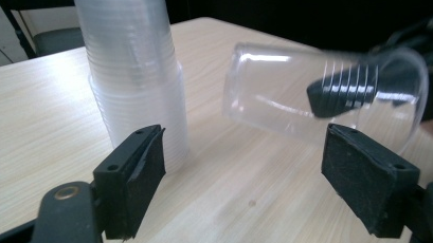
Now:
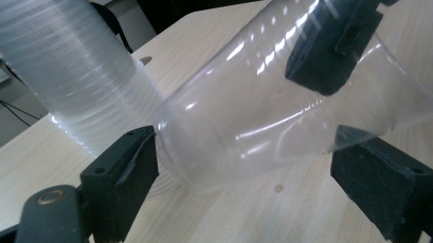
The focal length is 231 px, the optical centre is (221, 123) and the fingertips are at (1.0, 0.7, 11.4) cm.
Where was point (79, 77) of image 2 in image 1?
[133, 64]
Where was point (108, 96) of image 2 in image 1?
[147, 87]
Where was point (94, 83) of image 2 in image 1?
[141, 73]
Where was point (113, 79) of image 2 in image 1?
[157, 75]
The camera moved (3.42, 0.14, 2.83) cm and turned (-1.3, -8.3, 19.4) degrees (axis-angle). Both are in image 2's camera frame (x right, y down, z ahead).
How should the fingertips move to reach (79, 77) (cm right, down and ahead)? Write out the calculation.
In image 1: (133, 64)
Lens distortion: small
Corrected for the turn = (133, 64) rotated by (1.3, 8.3, -19.4) degrees = (154, 87)
Shift in x = 154 - 79 = 75 px
Pixels from centre = 154 - 221 = -67 px
Depth = (focal length * move right - pixels from centre * move ahead) / shift = (231 * 3.42 - (-67) * 2.83) / 75 = (790.02 - (-189.61)) / 75 = 979.63 / 75 = 13.1 cm
Right of the camera = (x - centre x) * depth / focal length = (79 - 221) * 13.1 / 231 = -8.1 cm
Down from the camera = (y - centre y) * depth / focal length = (77 - 123) * 13.1 / 231 = -2.6 cm
From the fingertips = (right, down, depth) - fingertips = (-8.1, -2.6, 13.1) - (1.0, 0.7, 11.4) = (-9.1, -3.3, 1.7) cm
Between the fingers? no
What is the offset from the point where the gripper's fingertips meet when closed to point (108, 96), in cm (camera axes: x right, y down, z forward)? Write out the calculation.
In image 1: (147, 87)
Lens distortion: small
Corrected for the turn = (147, 87) rotated by (1.3, 8.3, -19.4) degrees = (174, 103)
Shift in x = 174 - 108 = 66 px
Pixels from centre = 174 - 221 = -47 px
Depth = (focal length * move right - pixels from centre * move ahead) / shift = (231 * 3.42 - (-47) * 2.83) / 66 = (790.02 - (-133.01)) / 66 = 923.03 / 66 = 14.0 cm
Right of the camera = (x - centre x) * depth / focal length = (108 - 221) * 14.0 / 231 = -6.8 cm
Down from the camera = (y - centre y) * depth / focal length = (96 - 123) * 14.0 / 231 = -1.6 cm
From the fingertips = (right, down, depth) - fingertips = (-6.8, -1.6, 14.0) - (1.0, 0.7, 11.4) = (-7.8, -2.3, 2.6) cm
Between the fingers? no
